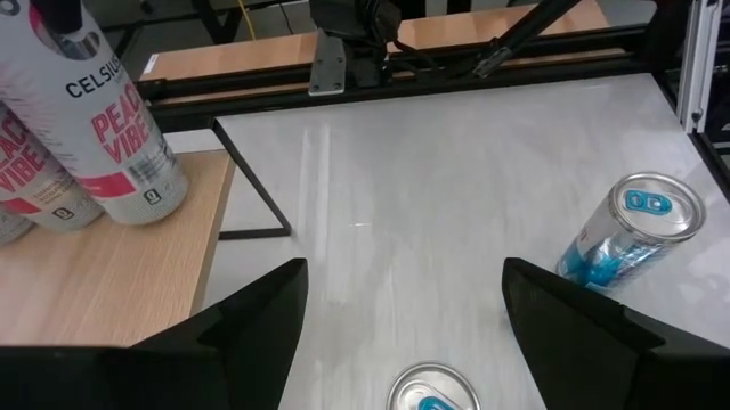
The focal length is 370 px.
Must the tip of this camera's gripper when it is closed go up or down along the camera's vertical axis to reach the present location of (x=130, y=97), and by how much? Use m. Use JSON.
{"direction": "up", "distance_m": 0.084}

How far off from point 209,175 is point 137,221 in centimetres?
5.9

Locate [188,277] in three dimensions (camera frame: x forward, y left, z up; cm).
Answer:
(23.6, 11.5, -4.4)

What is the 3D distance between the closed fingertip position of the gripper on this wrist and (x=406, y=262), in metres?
0.28

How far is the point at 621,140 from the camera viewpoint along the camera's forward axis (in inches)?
16.58

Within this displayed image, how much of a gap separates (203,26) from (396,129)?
7.299 feet

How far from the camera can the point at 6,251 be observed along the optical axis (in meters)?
0.27

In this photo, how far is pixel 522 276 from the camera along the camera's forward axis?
0.09 metres

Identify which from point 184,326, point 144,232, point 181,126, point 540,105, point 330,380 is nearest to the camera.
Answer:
point 184,326

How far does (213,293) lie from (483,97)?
405mm

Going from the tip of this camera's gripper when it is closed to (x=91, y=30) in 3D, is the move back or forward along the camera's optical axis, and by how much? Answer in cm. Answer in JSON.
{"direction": "forward", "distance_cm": 7.5}

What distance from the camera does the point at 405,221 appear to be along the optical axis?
1.330 ft

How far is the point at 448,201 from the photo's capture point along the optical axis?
1.348 ft

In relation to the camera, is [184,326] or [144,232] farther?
[144,232]

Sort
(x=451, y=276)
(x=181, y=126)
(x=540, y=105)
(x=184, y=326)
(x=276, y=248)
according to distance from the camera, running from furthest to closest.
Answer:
(x=181, y=126)
(x=540, y=105)
(x=276, y=248)
(x=451, y=276)
(x=184, y=326)

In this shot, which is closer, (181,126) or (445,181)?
(445,181)

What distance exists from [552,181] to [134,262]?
40.0 cm

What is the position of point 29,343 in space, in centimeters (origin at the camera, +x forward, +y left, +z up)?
(22.7, 21.1, -8.4)

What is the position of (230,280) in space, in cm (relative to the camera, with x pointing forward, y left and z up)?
(39.7, 14.8, -7.8)

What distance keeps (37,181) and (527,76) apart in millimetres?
507

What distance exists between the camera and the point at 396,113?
0.49 metres

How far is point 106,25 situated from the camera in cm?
236.7

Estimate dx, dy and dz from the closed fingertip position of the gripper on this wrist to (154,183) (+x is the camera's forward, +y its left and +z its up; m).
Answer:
(0.130, 0.150, 0.035)

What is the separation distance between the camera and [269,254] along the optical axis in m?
0.41

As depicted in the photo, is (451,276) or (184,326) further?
(451,276)

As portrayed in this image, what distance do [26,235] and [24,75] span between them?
16.3 cm

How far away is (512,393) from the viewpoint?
0.31 metres
